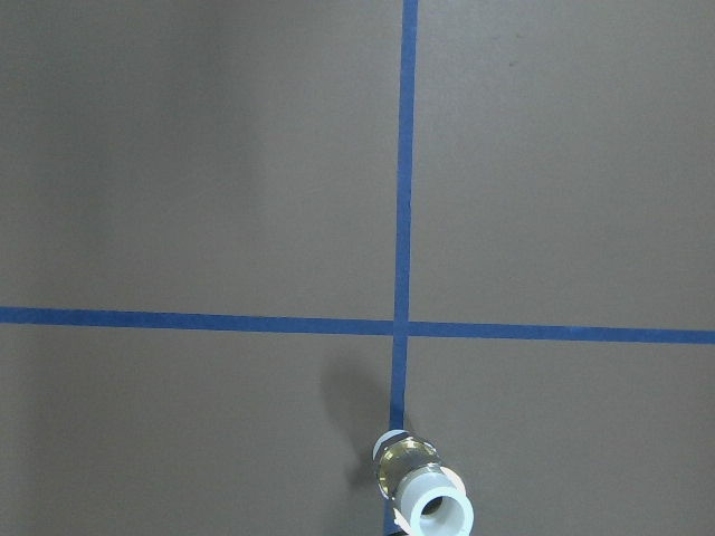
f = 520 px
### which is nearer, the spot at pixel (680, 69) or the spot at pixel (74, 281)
spot at pixel (74, 281)

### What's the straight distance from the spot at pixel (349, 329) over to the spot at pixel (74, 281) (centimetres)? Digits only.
17.6

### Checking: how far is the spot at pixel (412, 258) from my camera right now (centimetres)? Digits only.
35.3

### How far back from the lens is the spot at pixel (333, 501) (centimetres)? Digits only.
34.7

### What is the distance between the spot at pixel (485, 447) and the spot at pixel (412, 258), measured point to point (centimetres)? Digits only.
14.1

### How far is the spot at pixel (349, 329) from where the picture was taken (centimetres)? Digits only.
34.8

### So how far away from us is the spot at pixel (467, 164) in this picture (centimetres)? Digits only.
35.7

